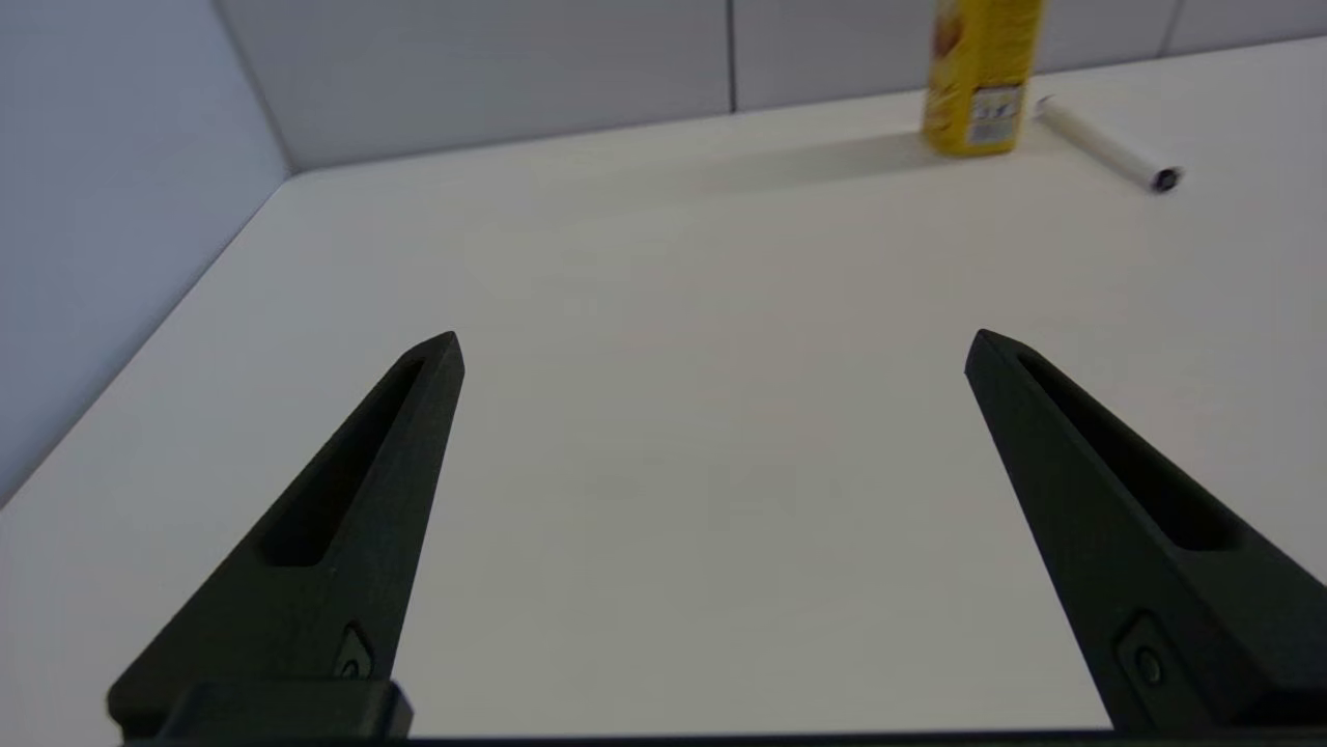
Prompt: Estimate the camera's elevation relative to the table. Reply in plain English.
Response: It's 20.5cm up.

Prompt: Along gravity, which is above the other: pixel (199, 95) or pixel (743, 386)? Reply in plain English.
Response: It's pixel (199, 95).

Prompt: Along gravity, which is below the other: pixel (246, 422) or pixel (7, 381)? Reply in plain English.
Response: Pixel (246, 422) is lower.

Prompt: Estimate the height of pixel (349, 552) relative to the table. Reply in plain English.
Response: It's 14.7cm up.

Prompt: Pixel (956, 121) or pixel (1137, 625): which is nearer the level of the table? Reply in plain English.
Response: It's pixel (956, 121).

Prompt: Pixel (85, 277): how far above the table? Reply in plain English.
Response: It's 5.1cm up.

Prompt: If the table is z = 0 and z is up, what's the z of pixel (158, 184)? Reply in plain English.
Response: It's 6.7cm up.

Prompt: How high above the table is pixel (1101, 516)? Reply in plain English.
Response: It's 13.5cm up.

